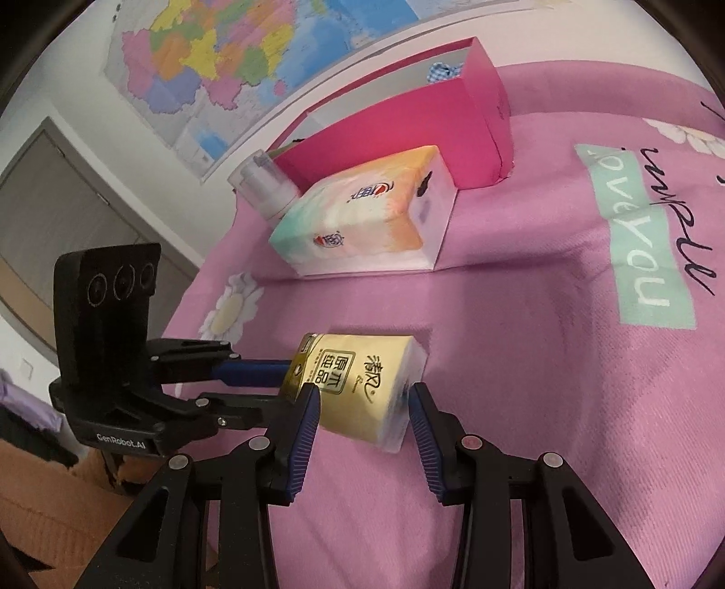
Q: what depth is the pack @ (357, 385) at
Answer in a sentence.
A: In camera coordinates, the pack @ (357, 385) has a depth of 12.4 centimeters.
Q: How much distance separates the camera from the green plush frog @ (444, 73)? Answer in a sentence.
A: I can't find the green plush frog in this picture.
